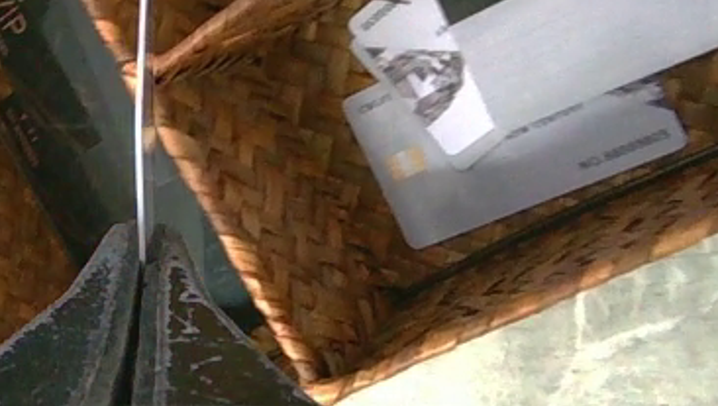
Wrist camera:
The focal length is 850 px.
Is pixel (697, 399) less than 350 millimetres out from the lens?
yep
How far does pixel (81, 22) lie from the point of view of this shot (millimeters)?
about 295 millimetres
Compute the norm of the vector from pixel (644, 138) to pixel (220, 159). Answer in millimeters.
about 119 millimetres
